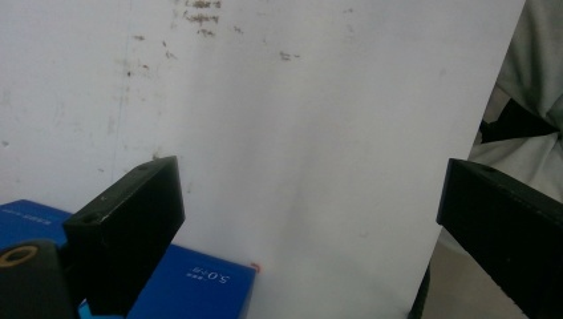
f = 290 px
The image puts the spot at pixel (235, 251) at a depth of 0.266 meters.
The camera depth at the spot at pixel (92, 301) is 0.066 meters.
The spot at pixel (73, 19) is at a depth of 0.247 meters.
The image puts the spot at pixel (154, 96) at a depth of 0.250 meters.
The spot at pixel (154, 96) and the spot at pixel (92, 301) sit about 0.215 meters from each other.
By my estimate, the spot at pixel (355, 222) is 0.249 meters from the camera.
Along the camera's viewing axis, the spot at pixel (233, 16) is 0.232 meters out.
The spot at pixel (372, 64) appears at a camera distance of 0.226 meters.
